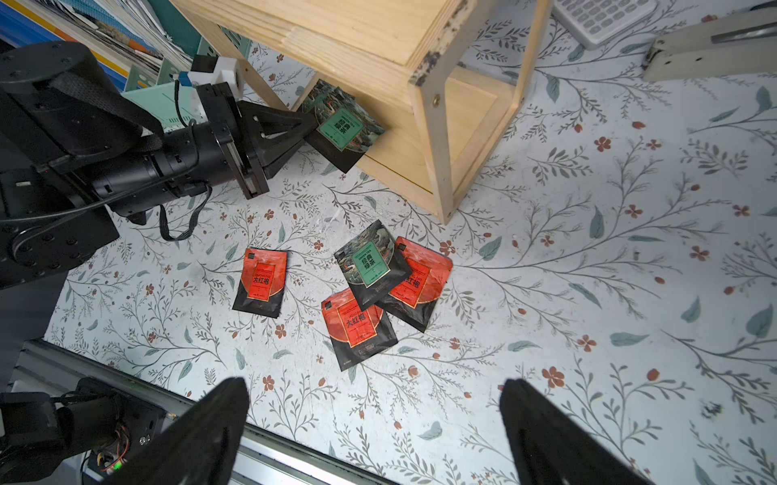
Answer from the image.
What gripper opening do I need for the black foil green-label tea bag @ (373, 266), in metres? 0.077 m
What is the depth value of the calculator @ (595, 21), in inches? 13.4 in
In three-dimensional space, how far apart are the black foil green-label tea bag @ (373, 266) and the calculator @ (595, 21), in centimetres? 40.1 cm
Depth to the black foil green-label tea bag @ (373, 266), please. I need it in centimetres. 35.6 cm
